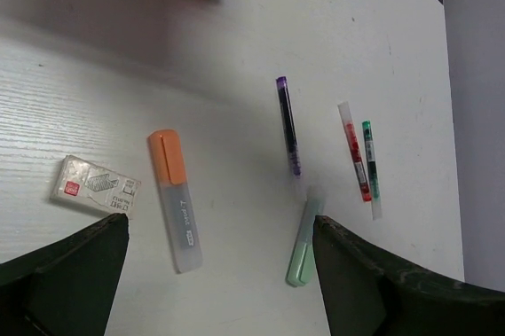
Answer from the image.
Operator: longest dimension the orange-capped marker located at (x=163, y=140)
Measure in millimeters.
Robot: It's 116 millimeters long.
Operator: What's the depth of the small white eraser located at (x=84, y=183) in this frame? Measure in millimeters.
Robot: It's about 235 millimeters away.
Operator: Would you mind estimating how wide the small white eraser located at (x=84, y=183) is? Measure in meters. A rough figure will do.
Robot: Close to 0.03 meters.
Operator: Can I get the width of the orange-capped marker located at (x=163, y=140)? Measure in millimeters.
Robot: I'd put it at 22 millimeters.
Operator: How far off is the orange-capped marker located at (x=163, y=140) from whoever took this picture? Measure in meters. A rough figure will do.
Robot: Around 0.28 meters.
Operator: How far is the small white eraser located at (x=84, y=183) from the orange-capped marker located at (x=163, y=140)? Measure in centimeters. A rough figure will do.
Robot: About 7 centimeters.
